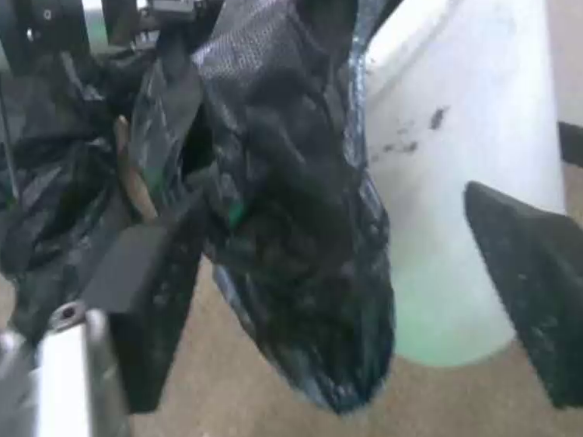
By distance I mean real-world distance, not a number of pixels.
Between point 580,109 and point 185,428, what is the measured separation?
0.686 metres

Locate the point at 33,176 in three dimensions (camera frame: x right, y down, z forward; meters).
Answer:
(-0.577, -0.071, 0.861)

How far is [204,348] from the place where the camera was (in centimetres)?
66.1

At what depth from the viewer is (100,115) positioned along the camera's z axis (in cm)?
97.5

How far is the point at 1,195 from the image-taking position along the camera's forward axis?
0.846 m

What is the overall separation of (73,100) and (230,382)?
0.676 m

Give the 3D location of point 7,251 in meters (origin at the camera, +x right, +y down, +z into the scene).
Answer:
(-0.647, 0.056, 0.882)

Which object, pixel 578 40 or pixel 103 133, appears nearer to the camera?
pixel 578 40

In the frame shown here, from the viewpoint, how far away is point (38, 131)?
2.826 ft

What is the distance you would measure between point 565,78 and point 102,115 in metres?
0.992

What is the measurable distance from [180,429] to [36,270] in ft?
1.594

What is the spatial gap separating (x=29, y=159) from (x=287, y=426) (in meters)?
0.736

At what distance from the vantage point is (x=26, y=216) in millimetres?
854

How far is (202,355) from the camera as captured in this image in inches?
25.83

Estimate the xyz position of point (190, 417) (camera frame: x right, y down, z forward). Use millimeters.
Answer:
(-157, 233, 605)

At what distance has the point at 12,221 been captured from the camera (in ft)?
2.841

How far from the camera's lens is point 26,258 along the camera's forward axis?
0.866m

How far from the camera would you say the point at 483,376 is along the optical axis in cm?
48.9

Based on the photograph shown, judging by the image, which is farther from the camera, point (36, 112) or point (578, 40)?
point (36, 112)

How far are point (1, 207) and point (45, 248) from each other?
13.0cm
